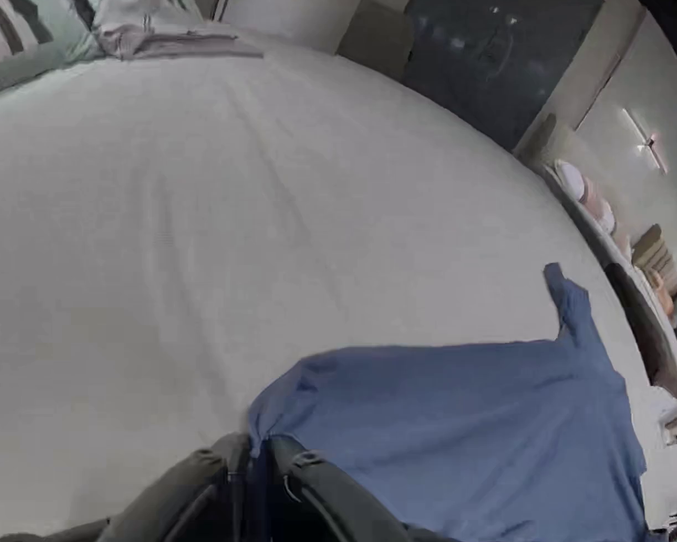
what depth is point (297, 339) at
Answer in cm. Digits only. 17.1
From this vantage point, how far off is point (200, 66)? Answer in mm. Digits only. 417
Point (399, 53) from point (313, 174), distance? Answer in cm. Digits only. 177.6
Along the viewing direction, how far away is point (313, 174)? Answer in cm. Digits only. 29.4
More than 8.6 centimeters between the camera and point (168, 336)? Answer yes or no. Yes.
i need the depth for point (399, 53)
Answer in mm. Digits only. 1563
